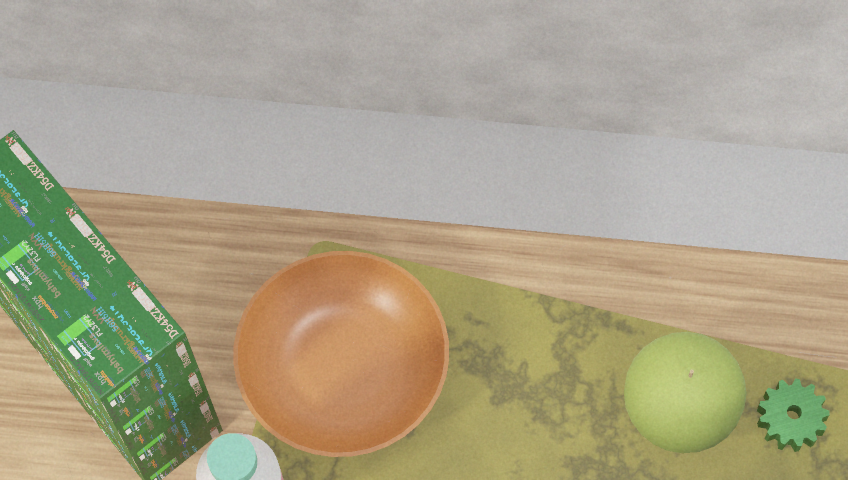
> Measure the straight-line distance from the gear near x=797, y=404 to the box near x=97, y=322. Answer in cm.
48 cm
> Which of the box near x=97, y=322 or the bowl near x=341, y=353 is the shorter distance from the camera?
The box
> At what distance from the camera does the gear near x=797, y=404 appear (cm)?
145 cm
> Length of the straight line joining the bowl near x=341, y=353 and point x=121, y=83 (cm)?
81 cm
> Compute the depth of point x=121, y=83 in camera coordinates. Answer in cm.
222 cm
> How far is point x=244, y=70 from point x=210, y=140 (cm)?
9 cm
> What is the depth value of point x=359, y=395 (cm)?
147 cm
